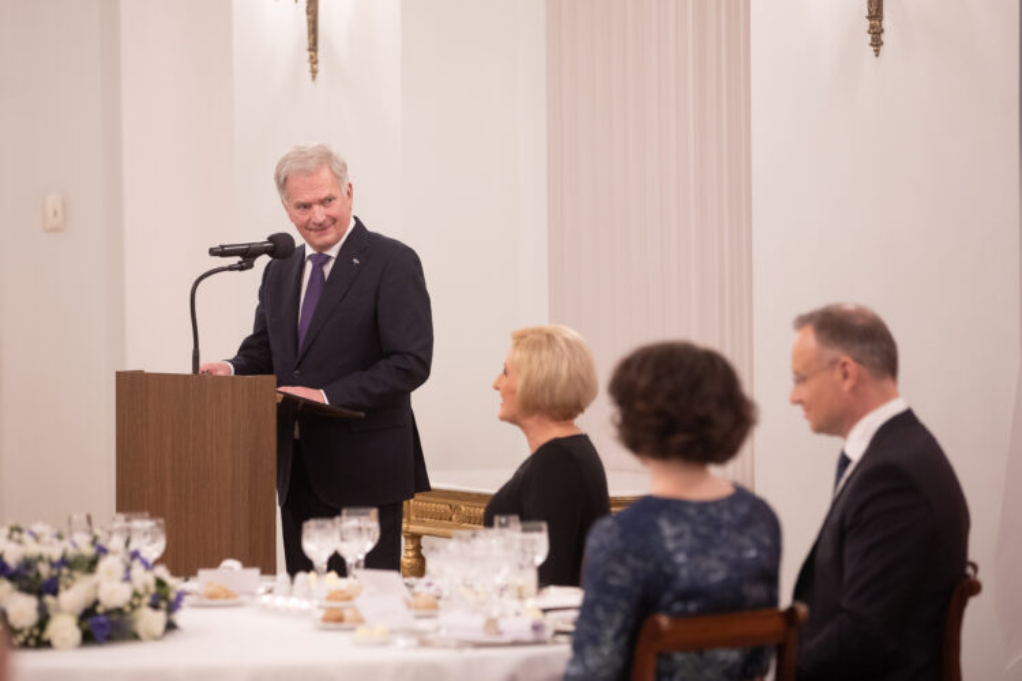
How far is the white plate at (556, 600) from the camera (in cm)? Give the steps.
Endpoints: (536, 599), (582, 596)
True size ≈ 10.2 cm
Size in pixels = √((582 - 536)² + (599 - 596)²) = 46 px
Focal length ≈ 2460 px
Distance from the camera = focal length × true size / size in pixels = 2460 × 10.2 / 46 = 545.5 cm
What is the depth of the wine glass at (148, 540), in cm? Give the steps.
Endpoints: (149, 517), (149, 563)
True size ≈ 9.8 cm
Size in pixels = 563 - 517 = 46 px
Distance from the camera = focal length × true size / size in pixels = 2460 × 9.8 / 46 = 524.1 cm
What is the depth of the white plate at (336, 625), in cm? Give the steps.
Endpoints: (316, 623), (357, 626)
True size ≈ 8.2 cm
Size in pixels = √((357 - 316)² + (626 - 623)²) = 41 px
Distance from the camera = focal length × true size / size in pixels = 2460 × 8.2 / 41 = 492.0 cm
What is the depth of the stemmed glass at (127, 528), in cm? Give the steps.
Endpoints: (111, 519), (149, 519)
True size ≈ 8.2 cm
Size in pixels = 149 - 111 = 38 px
Distance from the camera = focal length × true size / size in pixels = 2460 × 8.2 / 38 = 530.8 cm
